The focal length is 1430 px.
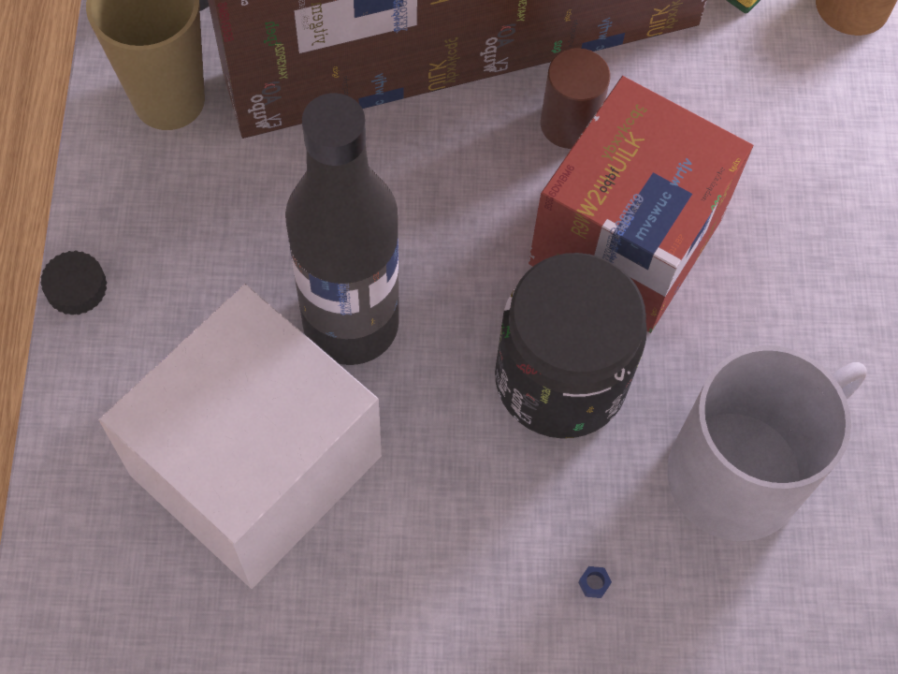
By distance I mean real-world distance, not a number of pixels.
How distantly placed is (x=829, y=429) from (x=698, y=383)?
10.7cm

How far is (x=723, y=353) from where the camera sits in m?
0.89

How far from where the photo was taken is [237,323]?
78.0cm

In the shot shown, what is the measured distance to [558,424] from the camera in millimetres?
834

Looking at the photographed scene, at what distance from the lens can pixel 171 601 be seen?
81.5cm

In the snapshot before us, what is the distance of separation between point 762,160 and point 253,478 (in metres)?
0.41

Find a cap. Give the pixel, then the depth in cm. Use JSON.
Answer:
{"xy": [74, 283], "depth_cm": 87.9}

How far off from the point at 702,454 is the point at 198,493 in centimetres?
26.8

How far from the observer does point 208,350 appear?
0.77 meters

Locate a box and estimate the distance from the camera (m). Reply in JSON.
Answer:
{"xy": [641, 192], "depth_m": 0.825}

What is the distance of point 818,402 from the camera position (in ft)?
2.61

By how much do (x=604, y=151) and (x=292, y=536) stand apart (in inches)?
11.31

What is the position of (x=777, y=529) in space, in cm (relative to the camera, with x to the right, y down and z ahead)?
(19.3, 11.3, 83.8)

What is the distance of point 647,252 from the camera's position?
2.657ft

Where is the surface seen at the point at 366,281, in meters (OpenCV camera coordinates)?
(-0.045, -0.030, 0.776)

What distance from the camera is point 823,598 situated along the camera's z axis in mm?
826

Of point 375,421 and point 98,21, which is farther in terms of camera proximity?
point 98,21

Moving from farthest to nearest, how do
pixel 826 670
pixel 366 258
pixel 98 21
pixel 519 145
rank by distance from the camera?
1. pixel 519 145
2. pixel 98 21
3. pixel 826 670
4. pixel 366 258

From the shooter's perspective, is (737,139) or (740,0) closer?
(737,139)
